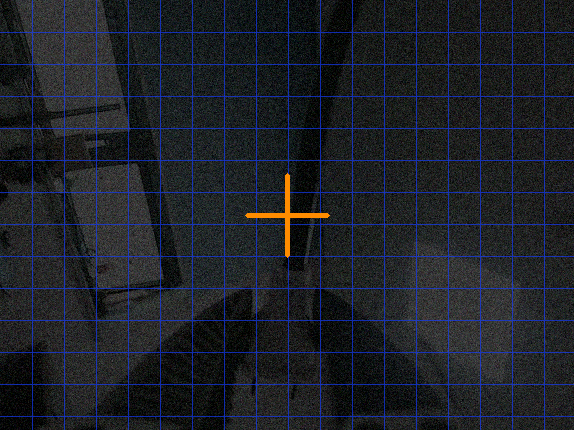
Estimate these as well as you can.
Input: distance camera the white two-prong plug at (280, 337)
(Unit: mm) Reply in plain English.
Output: Depth: 122 mm.
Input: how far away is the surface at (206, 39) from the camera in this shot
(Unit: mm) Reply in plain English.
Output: Maybe 1238 mm.
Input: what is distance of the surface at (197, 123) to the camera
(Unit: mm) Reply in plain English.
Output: About 1293 mm from the camera.
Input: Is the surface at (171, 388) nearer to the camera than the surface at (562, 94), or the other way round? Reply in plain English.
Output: The surface at (171, 388) is nearer the lens.
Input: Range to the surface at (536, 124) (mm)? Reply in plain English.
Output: Close to 868 mm.
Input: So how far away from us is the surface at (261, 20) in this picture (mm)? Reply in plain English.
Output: Estimated at 1303 mm.
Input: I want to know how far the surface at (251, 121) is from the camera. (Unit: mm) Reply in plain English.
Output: 1379 mm or so.
